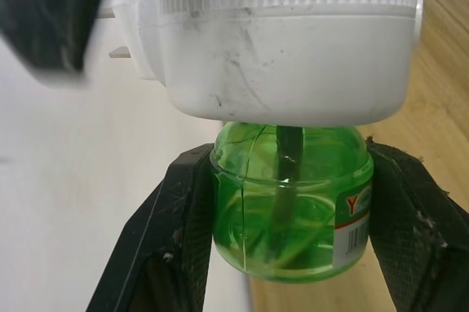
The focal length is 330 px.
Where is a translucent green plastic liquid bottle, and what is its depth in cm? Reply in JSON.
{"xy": [294, 185], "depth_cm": 7.1}
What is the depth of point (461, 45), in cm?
21.8
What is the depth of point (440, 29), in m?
0.23
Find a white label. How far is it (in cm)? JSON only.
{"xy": [351, 238], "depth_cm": 7.6}
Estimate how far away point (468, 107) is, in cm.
19.7
